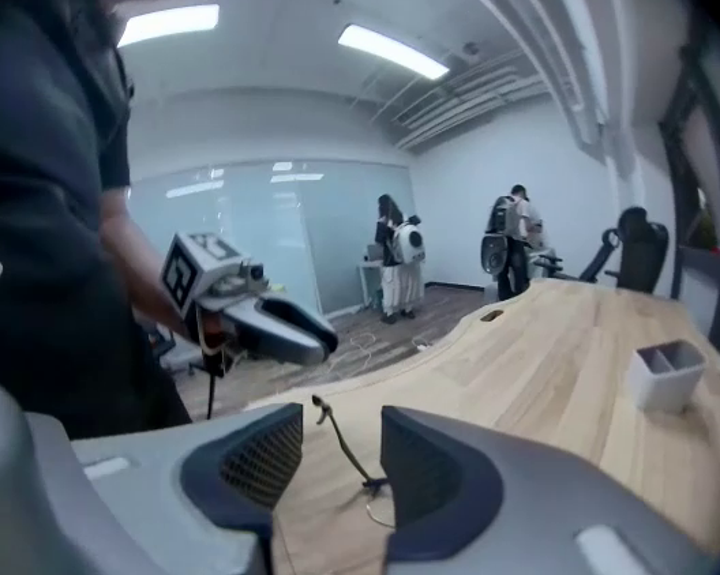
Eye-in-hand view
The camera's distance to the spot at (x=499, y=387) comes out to 0.29 meters.
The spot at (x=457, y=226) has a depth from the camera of 3.44 meters.
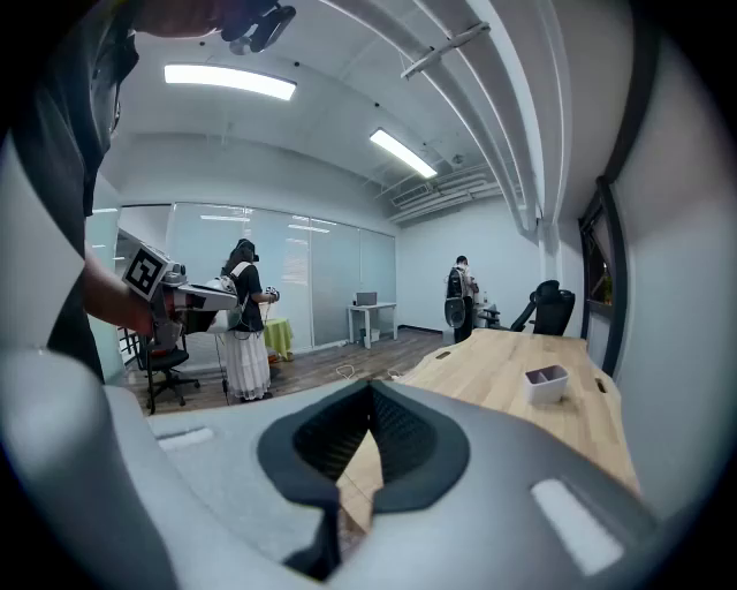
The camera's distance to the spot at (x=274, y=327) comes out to 1.81 meters.
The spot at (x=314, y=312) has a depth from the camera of 3.04 meters.
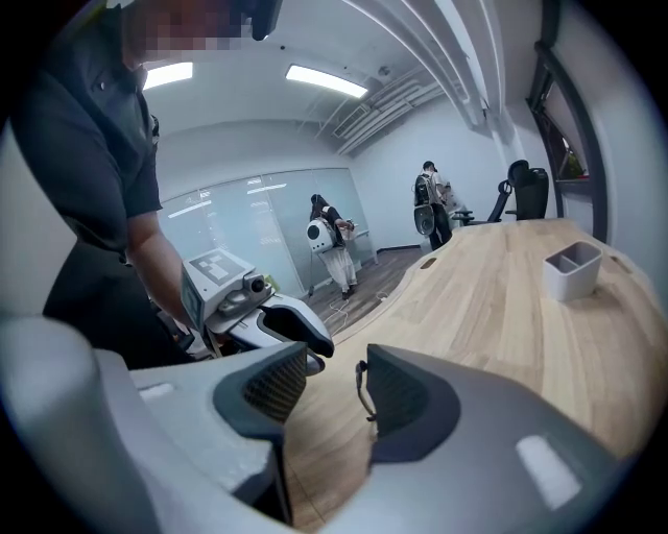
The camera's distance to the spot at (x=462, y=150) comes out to 1.92 meters.
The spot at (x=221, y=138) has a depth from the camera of 2.00 meters.
